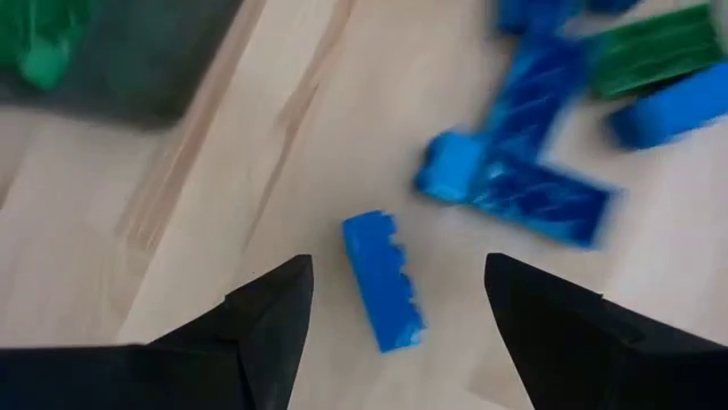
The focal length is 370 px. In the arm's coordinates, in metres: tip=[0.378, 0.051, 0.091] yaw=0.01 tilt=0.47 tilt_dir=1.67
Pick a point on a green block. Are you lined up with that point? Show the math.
Green block: pixel (663, 47)
Spot straight below the gripper: (392, 260)
Error right in the image ≈ 0.136 m
Error up in the image ≈ 0.107 m
Image right, in the arm's axes = (cos(yaw), sin(yaw)) = (cos(0.01), sin(0.01)) = (1.000, 0.010)
Image up, in the arm's axes = (-sin(yaw), cos(yaw)) = (-0.010, 1.000)
Move = error right · image right + error up · image up = 0.136 · (1.000, 0.010) + 0.107 · (-0.010, 1.000) = (0.135, 0.108) m
Goal = tip + move = (0.378, 0.051) + (0.135, 0.108) = (0.513, 0.159) m
Distance to move = √(0.135² + 0.108²) = 0.173 m
Lined up (within 0.02 m)? 0.173 ≥ 0.02, so no
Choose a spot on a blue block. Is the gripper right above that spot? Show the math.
Blue block: pixel (375, 255)
Spot straight below the gripper: (392, 260)
Error right in the image ≈ -0.008 m
Error up in the image ≈ 0.002 m
Image right, in the arm's axes = (cos(yaw), sin(yaw)) = (cos(0.01), sin(0.01)) = (1.000, 0.010)
Image up, in the arm's axes = (-sin(yaw), cos(yaw)) = (-0.010, 1.000)
Move = error right · image right + error up · image up = -0.008 · (1.000, 0.010) + 0.002 · (-0.010, 1.000) = (-0.008, 0.002) m
Goal = tip + move = (0.378, 0.051) + (-0.008, 0.002) = (0.370, 0.053) m
Distance to move = √((-0.008)² + 0.002²) = 0.008 m
Lined up (within 0.02 m)? 0.008 < 0.02, so yes
